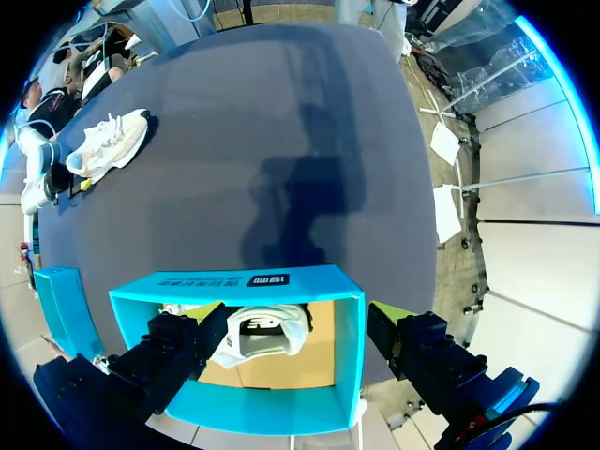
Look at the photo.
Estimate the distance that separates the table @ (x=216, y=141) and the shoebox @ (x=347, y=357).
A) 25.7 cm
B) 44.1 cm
B)
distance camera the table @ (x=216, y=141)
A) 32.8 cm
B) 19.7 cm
A)
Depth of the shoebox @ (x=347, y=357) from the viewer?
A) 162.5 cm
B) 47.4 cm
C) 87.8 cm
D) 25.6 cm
D)
